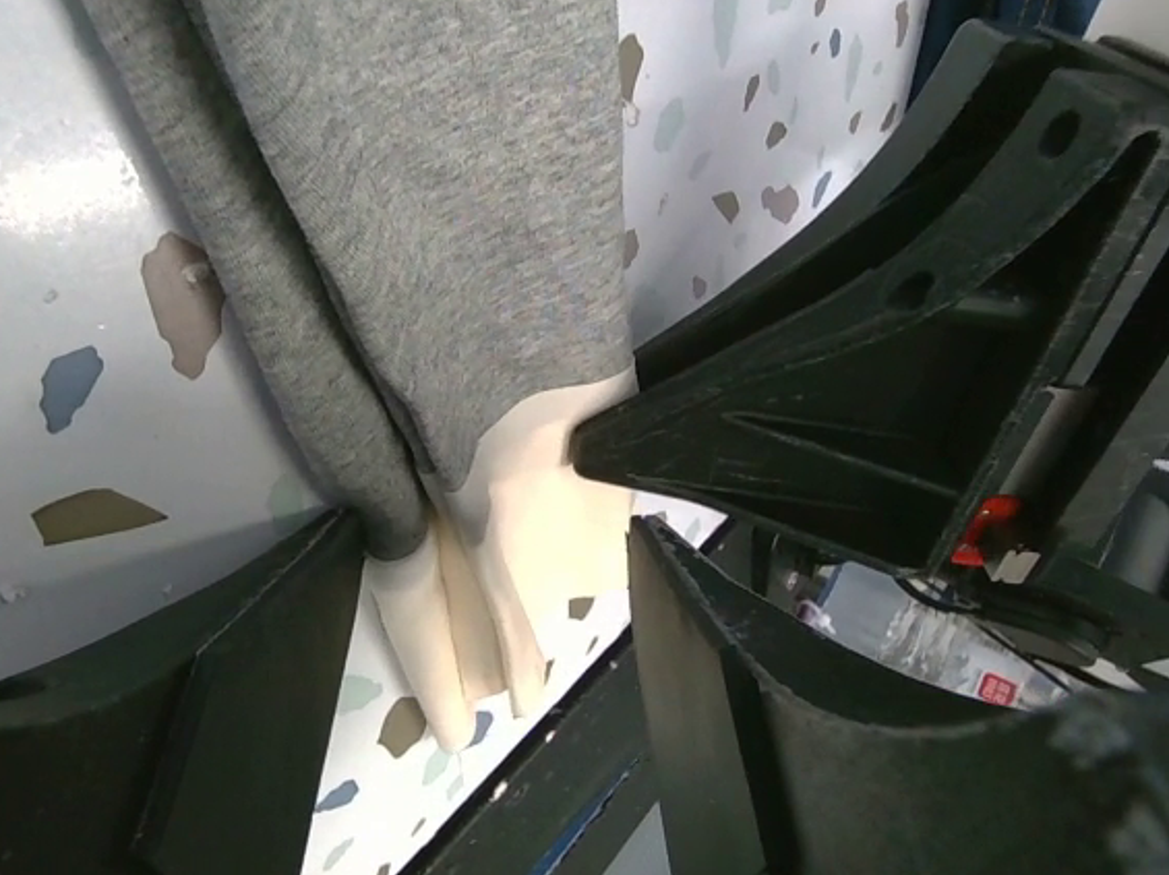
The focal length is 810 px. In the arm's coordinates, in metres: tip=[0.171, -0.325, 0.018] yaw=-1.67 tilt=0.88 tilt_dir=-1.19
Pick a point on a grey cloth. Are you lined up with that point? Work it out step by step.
Grey cloth: at (410, 48)
Going straight down, the gripper lands at: (439, 501)
Gap right in the picture ≈ 0.000 m
Gap up in the picture ≈ 0.080 m
Picture right, in the arm's axes = (cos(yaw), sin(yaw)) = (cos(-1.67), sin(-1.67)) = (-0.099, -0.995)
Picture up, in the arm's axes = (-sin(yaw), cos(yaw)) = (0.995, -0.099)
Move = gap right × picture right + gap up × picture up = 0.000 × (-0.099, -0.995) + 0.080 × (0.995, -0.099) = (0.080, -0.008) m
Goal = tip + move = (0.171, -0.325) + (0.080, -0.008) = (0.251, -0.333) m
Distance to move = √(0.080² + (-0.008)²) = 0.080 m
Lined up (within 0.02 m)? 0.080 ≥ 0.02, so no
